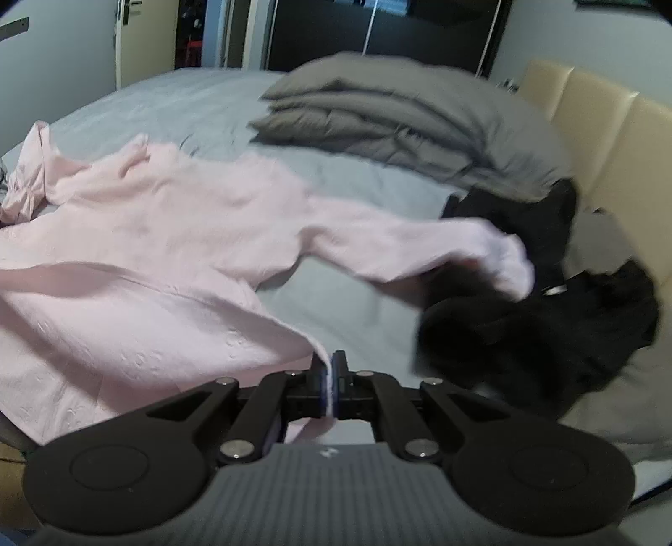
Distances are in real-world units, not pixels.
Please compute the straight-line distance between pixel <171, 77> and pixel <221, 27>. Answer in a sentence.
The real-world distance between pixel <171, 77> and pixel <221, 27> is approximately 2516 millimetres.
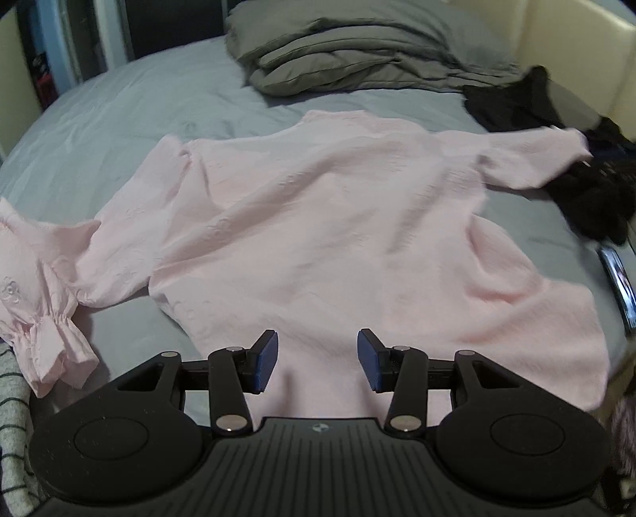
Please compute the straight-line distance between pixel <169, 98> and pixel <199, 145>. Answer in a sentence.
The real-world distance between pixel <169, 98> and pixel <199, 145> is approximately 366 millimetres.
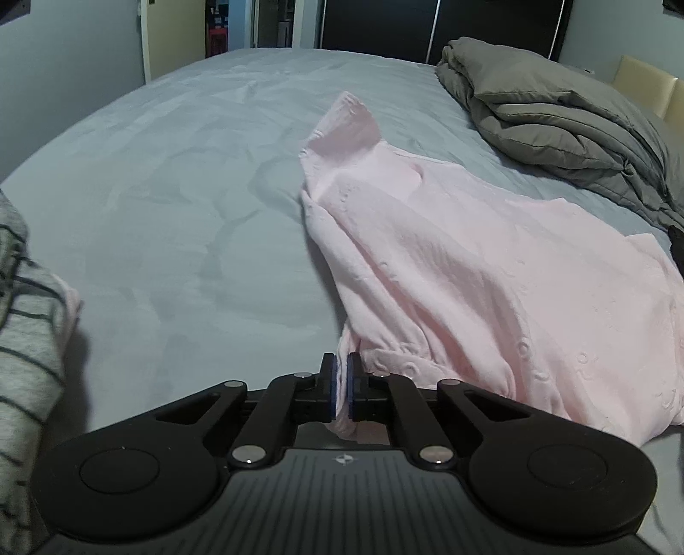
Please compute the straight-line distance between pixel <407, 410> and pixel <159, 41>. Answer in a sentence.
The real-world distance between pixel <407, 410> and pixel <159, 41> is approximately 2252 millimetres.
